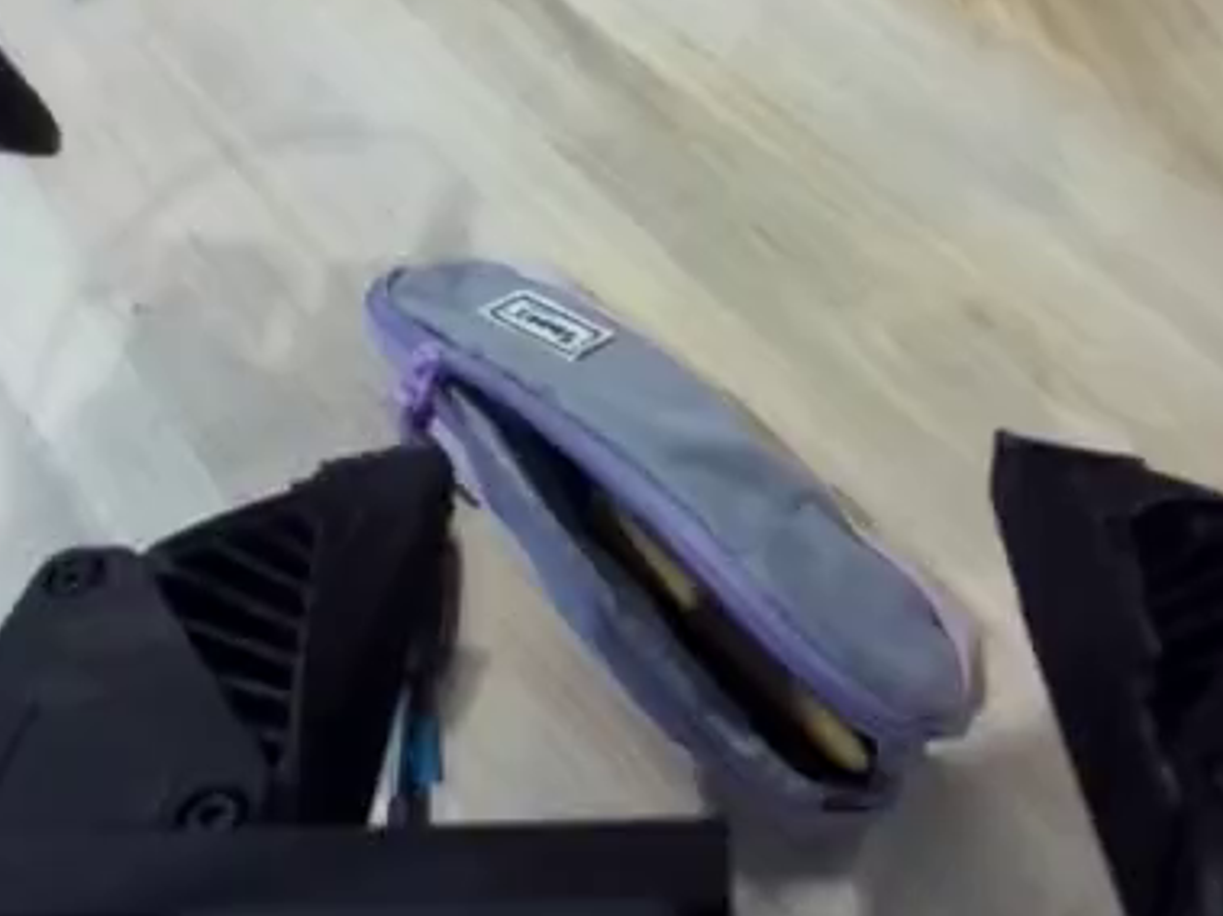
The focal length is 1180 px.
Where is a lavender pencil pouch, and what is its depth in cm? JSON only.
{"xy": [772, 637], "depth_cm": 27.9}
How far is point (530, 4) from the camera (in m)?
0.473
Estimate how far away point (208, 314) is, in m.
0.476
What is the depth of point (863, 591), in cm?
31.1
